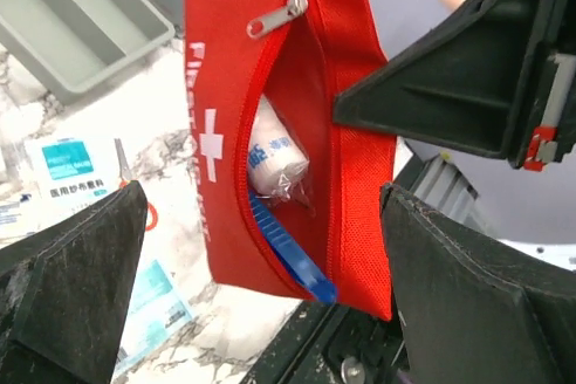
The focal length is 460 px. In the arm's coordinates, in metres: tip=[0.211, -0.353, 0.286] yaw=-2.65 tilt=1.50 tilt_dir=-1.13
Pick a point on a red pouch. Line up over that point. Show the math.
Red pouch: at (316, 52)
Where the gripper would land: (68, 339)
Gap right in the image ≈ 0.033 m
Gap up in the image ≈ 0.089 m
Image right, in the arm's axes = (cos(yaw), sin(yaw)) = (cos(-2.65), sin(-2.65)) = (-0.882, -0.472)
Image up, in the arm's axes = (-sin(yaw), cos(yaw)) = (0.472, -0.882)
Move = gap right × image right + gap up × image up = 0.033 × (-0.882, -0.472) + 0.089 × (0.472, -0.882) = (0.013, -0.094) m
Goal = tip + move = (0.211, -0.353) + (0.013, -0.094) = (0.224, -0.447) m
Length of the move = √(0.013² + (-0.094)²) = 0.095 m
Lined up before the move (within 0.02 m)? 0.095 ≥ 0.02, so no
